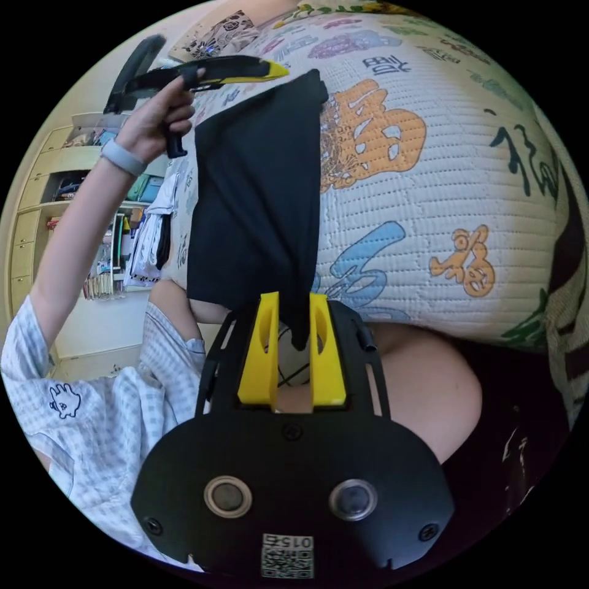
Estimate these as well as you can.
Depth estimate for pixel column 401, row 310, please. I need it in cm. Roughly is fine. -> That's 14 centimetres.
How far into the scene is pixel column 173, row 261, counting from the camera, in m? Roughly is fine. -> Its depth is about 0.49 metres.
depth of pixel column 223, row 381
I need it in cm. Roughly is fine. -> The depth is 6 centimetres.
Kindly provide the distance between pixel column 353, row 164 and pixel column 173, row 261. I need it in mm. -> 587 millimetres
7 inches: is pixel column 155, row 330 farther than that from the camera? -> yep
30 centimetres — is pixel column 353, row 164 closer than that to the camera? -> yep
